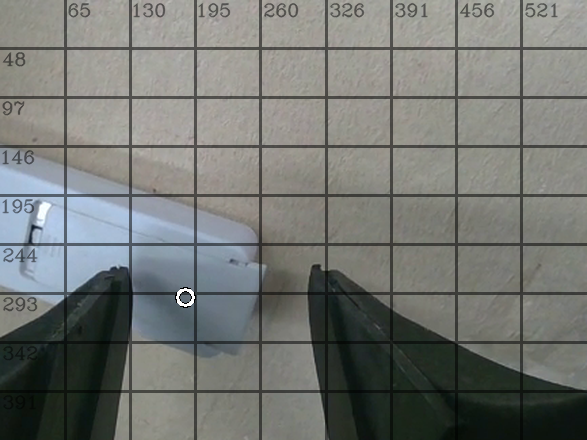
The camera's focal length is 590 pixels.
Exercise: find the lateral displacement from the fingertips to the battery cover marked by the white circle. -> left: 0.010 m
